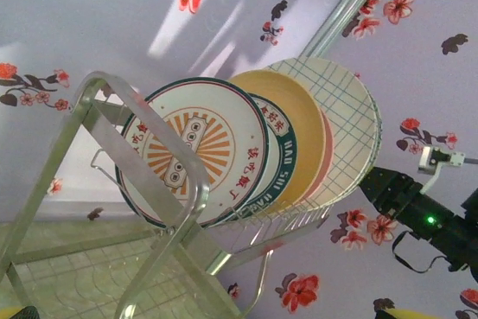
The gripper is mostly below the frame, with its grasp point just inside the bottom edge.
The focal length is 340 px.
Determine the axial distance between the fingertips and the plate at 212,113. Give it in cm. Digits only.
32.3
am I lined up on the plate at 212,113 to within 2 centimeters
No
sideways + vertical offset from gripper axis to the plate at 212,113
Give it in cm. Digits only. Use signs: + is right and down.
[0.5, 3.5]
